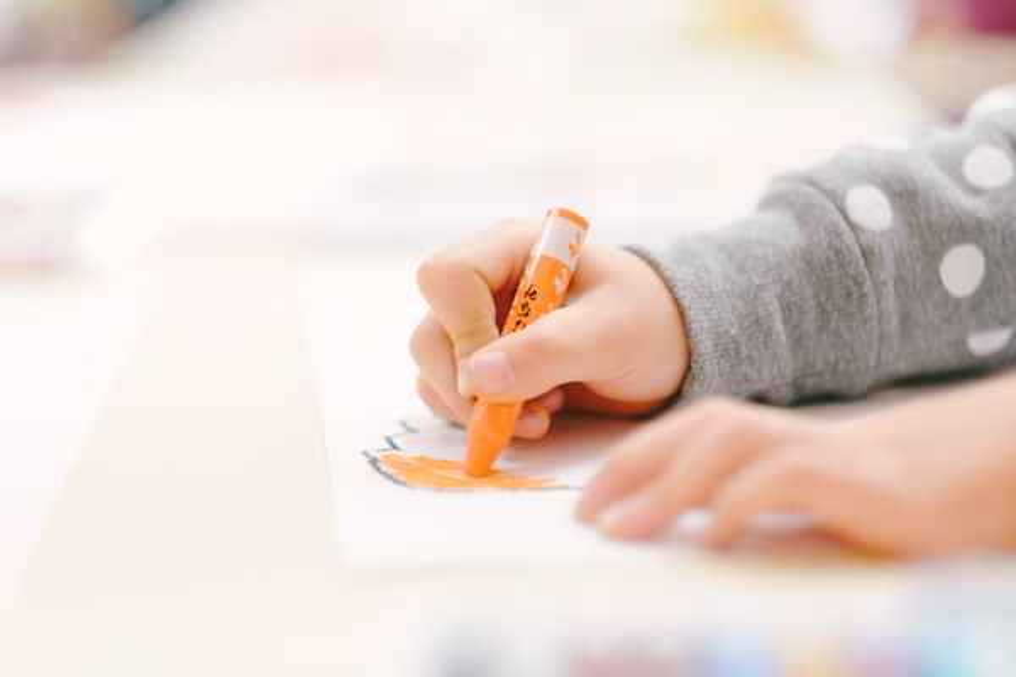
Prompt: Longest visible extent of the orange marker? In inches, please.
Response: 3 in

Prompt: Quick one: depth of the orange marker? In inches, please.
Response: 18 in

